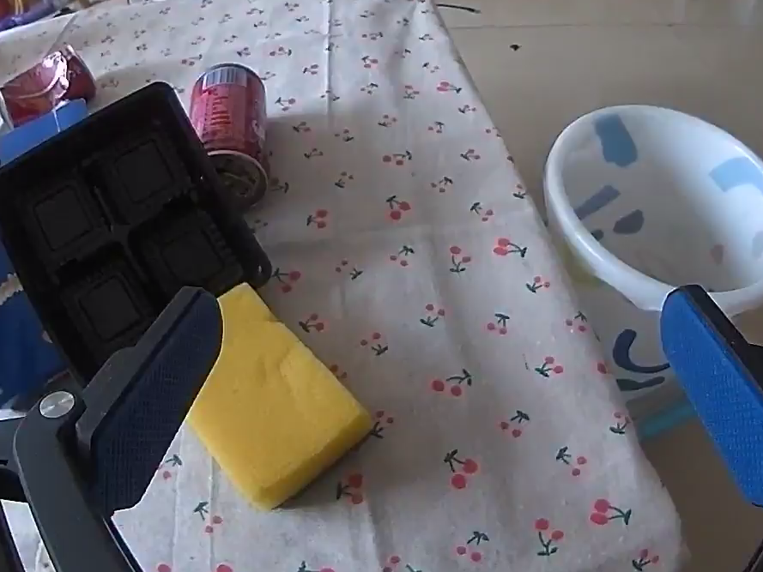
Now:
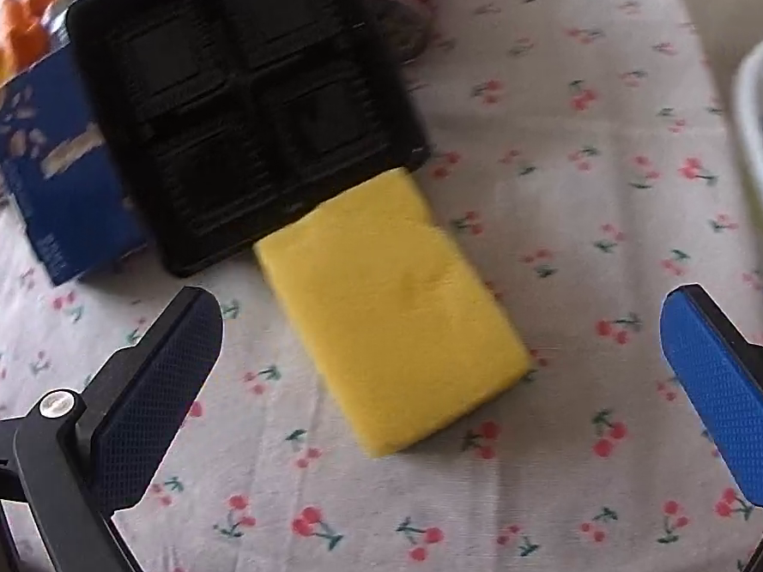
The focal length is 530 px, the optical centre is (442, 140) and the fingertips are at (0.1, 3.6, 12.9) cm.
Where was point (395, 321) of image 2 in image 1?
[254, 396]
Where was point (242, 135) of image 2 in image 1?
[129, 276]
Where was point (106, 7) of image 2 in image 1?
[12, 180]
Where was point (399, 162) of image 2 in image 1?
[249, 282]
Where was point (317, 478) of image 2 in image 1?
[223, 540]
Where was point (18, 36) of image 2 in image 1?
out of view
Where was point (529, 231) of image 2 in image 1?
[363, 321]
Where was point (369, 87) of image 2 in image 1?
[220, 229]
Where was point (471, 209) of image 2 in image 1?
[314, 312]
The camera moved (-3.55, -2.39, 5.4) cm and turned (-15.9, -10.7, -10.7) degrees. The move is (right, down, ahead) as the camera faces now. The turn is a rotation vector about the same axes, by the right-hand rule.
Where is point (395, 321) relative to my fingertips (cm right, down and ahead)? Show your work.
In image 1: (254, 396)
Lens distortion: too large to triangulate
Depth by eye ≈ 16.5 cm
Right of the camera ≈ -1.5 cm
Down from the camera ≈ 5.9 cm
Offset = (right, down, depth) − fingertips = (-1.5, 5.9, 16.5) − (0.1, 3.6, 12.9) = (-1.6, 2.3, 3.6) cm
Between the fingers? no
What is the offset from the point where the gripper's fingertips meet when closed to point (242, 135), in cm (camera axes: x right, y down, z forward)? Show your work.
In image 1: (129, 276)
Lens distortion: too large to triangulate
Depth by eye ≈ 19.3 cm
Right of the camera ≈ -7.7 cm
Down from the camera ≈ -0.2 cm
Offset = (right, down, depth) − fingertips = (-7.7, -0.2, 19.3) − (0.1, 3.6, 12.9) = (-7.8, -3.8, 6.4) cm
Between the fingers? no
